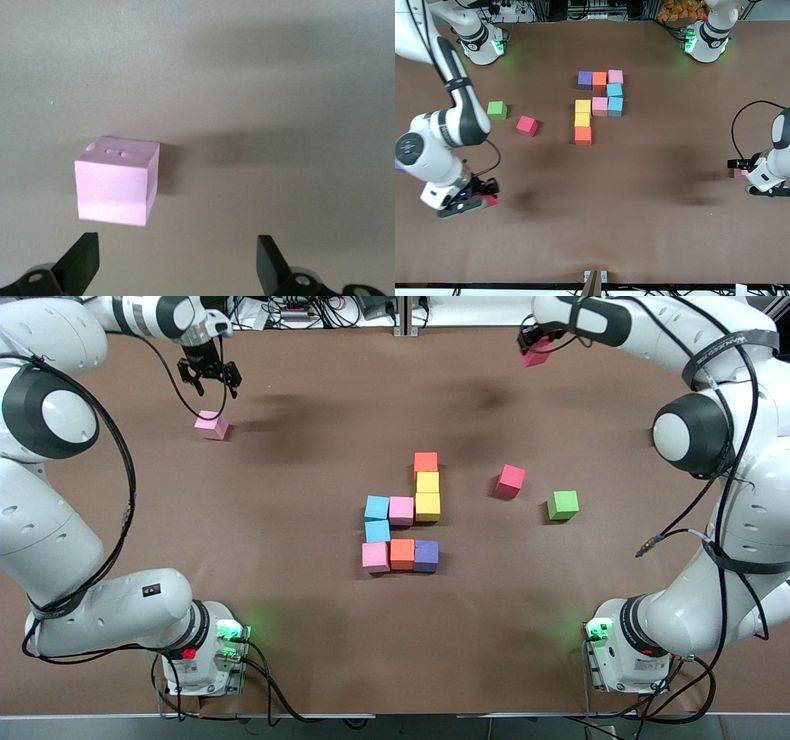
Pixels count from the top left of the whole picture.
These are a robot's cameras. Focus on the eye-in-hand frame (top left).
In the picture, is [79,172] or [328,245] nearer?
[79,172]

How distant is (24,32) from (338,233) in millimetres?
384

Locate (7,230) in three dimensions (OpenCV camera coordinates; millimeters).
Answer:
(-236, 102, 329)

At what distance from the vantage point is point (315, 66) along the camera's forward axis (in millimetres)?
242

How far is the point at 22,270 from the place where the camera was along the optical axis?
0.353m

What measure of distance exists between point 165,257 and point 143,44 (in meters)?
0.246

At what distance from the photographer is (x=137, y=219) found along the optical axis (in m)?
0.242

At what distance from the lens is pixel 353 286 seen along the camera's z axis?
103 mm

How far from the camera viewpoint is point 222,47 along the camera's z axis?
0.240m

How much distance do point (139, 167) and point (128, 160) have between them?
1.7 cm

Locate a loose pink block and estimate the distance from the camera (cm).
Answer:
[117, 182], 23.0 cm

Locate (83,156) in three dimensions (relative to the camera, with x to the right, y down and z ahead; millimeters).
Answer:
(-100, 7, 233)

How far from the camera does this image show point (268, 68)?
245 mm

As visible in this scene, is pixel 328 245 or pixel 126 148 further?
pixel 328 245

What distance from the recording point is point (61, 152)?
0.287m

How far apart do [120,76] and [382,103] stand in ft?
0.812

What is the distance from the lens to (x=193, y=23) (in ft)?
0.768

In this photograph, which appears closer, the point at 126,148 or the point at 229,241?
the point at 126,148
